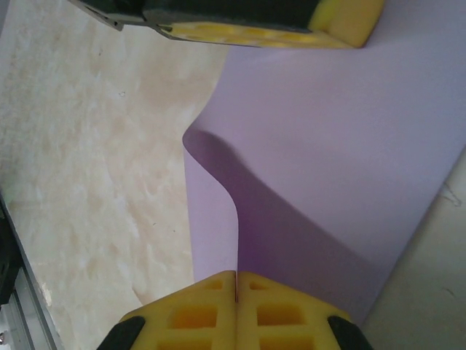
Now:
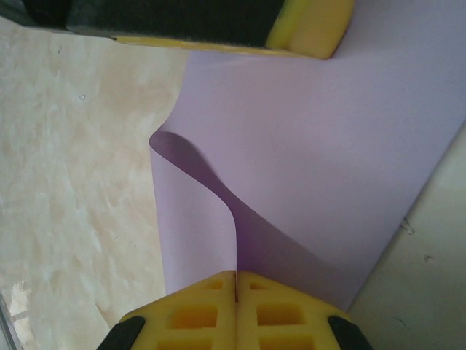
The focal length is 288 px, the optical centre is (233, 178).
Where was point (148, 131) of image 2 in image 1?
[188, 122]
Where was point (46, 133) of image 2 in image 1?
[85, 130]
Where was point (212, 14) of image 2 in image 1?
moved
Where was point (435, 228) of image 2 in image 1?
out of view
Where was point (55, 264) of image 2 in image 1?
[92, 252]
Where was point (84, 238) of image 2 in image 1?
[122, 225]
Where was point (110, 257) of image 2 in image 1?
[148, 242]
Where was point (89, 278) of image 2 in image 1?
[126, 264]
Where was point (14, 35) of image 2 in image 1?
[57, 42]
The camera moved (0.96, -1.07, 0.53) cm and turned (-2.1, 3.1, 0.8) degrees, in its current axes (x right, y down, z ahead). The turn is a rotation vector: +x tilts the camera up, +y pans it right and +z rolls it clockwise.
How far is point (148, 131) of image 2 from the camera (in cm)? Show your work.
Match in image 1: (188, 122)
Lens distortion: small
With the camera's turn undone = (188, 122) rotated by (2.1, -3.1, -0.8) degrees = (171, 111)
Disparity in x = 171 − 148 = 23 px
Pixels from centre = 171 − 233 = -62 px
Depth = (focal length × move right − pixels from centre × move ahead) ÷ disparity = (288 × 0.96 − (-62) × 0.53) ÷ 23 = (276.48 − (-32.86)) ÷ 23 = 309.34 ÷ 23 = 13.4 cm
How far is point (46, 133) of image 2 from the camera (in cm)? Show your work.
Match in image 1: (85, 130)
Lens distortion: small
With the camera's turn undone = (85, 130) rotated by (2.1, -3.1, -0.8) degrees = (63, 120)
Disparity in x = 63 − 46 = 17 px
Pixels from centre = 63 − 233 = -170 px
Depth = (focal length × move right − pixels from centre × move ahead) ÷ disparity = (288 × 0.96 − (-170) × 0.53) ÷ 17 = (276.48 − (-90.1)) ÷ 17 = 366.58 ÷ 17 = 21.6 cm
